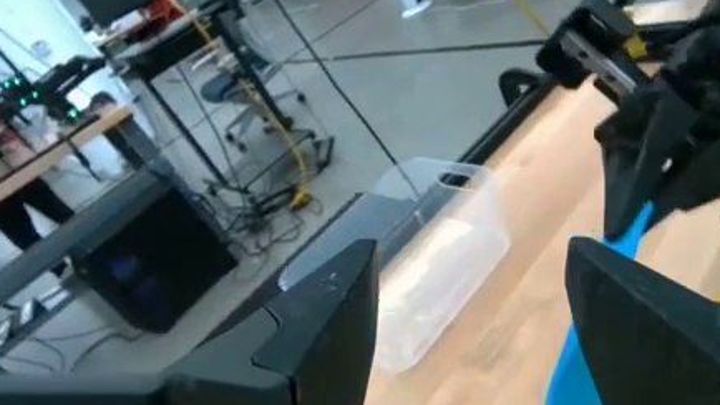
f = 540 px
Pixel [322, 117] closer than pixel [677, 173]? Reply YES or NO.
=> NO
Give me the range from the camera to pixel [88, 190].
=> 11 feet
How far from the camera would you say pixel [158, 45] is?
=> 9 feet
What's the range from the camera to pixel [372, 148]?
=> 10 feet
Distance from camera to pixel [614, 326]: does it exceed 0.35 feet? Reply YES or NO.
=> NO
Pixel [591, 283]: less than 0.1 feet from camera? Reply YES or NO.
=> NO
